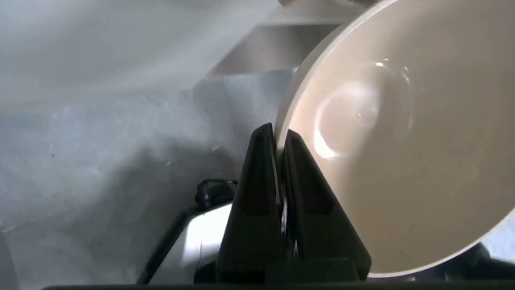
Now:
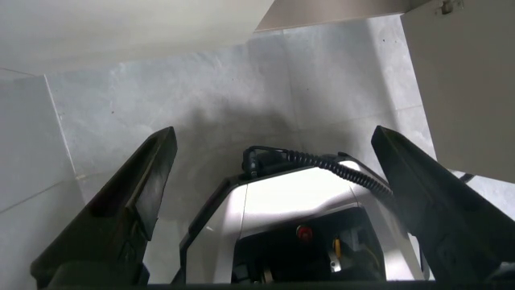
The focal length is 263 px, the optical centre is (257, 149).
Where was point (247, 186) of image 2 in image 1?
[202, 216]
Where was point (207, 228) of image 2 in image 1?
[166, 262]
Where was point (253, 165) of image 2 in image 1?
[206, 197]
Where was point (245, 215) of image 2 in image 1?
[203, 244]
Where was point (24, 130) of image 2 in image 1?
out of view
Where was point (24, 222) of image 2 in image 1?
out of view
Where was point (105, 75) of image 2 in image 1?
[45, 117]
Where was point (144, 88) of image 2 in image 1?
[89, 129]
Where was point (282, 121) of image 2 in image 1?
[227, 155]
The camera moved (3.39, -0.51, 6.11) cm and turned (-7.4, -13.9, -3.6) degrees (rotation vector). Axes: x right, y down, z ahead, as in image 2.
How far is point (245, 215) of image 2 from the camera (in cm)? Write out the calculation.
Same point in image 1: (203, 244)
Lens distortion: small
Without the rotation = (203, 244) rotated by (7.4, 13.9, 3.6) degrees = (264, 204)
Shift in x = 264 - 245 = 19 px
Pixels from centre = 264 - 257 = 7 px
Depth = (focal length × move right - pixels from centre × move ahead) / shift = (263 × 3.39 - 7 × 6.11) / 19 = (891.57 - 42.77) / 19 = 848.8 / 19 = 44.7 cm
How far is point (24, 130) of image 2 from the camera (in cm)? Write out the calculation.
Same point in image 1: out of view, so can't triangulate
Depth ≈ 46.8 cm
